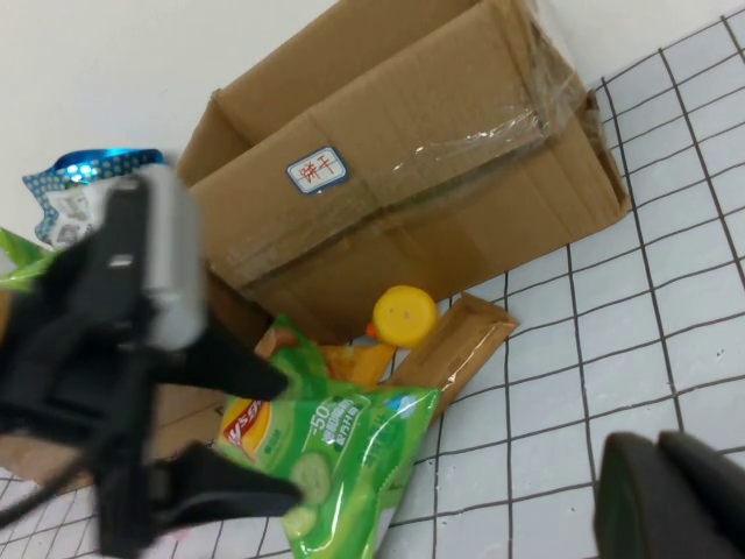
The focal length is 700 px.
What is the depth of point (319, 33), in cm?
56.8
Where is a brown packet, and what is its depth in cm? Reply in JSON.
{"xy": [460, 344], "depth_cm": 47.9}
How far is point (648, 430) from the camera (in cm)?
37.2
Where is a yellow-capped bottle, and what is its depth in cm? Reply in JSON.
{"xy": [403, 313], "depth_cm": 52.0}
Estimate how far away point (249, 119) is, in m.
0.625
